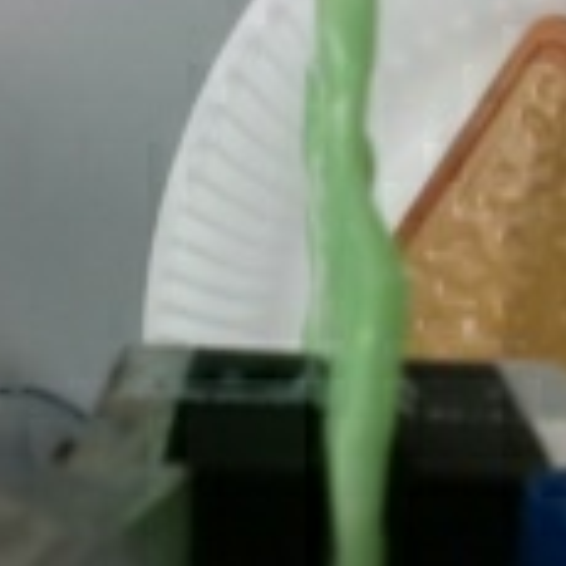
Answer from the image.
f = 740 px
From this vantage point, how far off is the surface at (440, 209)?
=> 13.4 centimetres
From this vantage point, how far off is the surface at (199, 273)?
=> 19.0 centimetres
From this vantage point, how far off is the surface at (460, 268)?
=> 13.2 centimetres
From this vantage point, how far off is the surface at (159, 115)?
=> 23.1 centimetres
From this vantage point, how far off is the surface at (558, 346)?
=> 11.8 centimetres
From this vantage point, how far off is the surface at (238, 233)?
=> 18.2 centimetres
